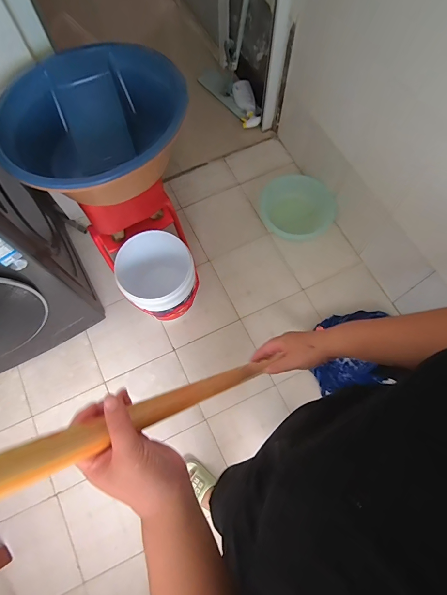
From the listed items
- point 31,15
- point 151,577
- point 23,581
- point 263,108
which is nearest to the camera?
point 151,577

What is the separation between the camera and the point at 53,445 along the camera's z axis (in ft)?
0.75

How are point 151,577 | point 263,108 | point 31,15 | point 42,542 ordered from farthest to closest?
1. point 263,108
2. point 42,542
3. point 31,15
4. point 151,577

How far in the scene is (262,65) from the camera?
157.6cm

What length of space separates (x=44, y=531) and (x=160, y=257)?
1.15 m

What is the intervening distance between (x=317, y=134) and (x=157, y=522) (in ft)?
4.87

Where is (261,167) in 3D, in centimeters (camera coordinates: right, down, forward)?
(18.9, -64.6, 165.9)

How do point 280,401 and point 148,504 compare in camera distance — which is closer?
point 148,504

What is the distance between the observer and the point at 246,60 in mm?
1777

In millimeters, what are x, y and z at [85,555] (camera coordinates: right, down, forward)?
(-498, 934, 1056)

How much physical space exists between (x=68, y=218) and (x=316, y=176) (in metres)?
1.17

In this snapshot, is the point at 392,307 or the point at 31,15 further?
the point at 392,307

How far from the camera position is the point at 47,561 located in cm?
108.7

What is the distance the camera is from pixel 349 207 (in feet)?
4.32

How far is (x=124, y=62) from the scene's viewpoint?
93.3 centimetres

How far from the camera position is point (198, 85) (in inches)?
67.56

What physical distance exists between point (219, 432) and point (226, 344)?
1.130 feet

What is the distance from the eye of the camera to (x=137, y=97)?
0.95 m

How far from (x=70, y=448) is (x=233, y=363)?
1.04m

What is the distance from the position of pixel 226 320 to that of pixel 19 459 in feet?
3.69

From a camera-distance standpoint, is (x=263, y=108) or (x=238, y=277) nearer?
(x=238, y=277)

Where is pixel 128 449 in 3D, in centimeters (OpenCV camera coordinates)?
(-7.9, 12.8, 25.2)

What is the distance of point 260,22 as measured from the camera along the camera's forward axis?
1516 mm
